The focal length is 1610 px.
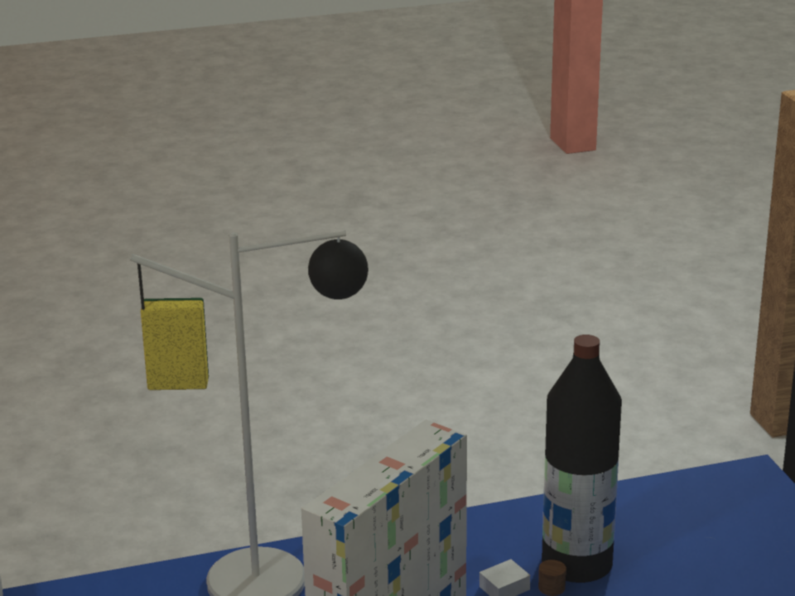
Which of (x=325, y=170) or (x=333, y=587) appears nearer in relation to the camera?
(x=333, y=587)

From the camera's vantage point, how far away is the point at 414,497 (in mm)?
1677

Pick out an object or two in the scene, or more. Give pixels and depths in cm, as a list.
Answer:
- sponge (175, 343): 180.9 cm
- block (504, 579): 192.7 cm

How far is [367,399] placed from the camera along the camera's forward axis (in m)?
3.564

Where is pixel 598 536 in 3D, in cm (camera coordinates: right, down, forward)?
(24.1, 28.7, 192.9)

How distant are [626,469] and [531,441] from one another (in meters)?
0.218

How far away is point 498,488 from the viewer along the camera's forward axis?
3240 millimetres

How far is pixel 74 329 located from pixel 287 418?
2.255 feet

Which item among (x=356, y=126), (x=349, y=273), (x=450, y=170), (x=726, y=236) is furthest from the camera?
(x=356, y=126)

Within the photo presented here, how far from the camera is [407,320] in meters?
3.897

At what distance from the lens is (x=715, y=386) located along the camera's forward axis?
3.592 metres

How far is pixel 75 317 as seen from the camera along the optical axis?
3.938 m

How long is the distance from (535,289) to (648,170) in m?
0.868

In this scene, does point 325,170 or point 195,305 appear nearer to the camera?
point 195,305

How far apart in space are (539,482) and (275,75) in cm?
264.1

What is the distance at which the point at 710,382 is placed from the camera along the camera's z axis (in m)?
3.608

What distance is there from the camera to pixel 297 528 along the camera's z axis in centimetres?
312.6

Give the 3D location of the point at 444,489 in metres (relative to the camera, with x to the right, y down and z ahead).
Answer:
(0.050, 0.205, 1.723)
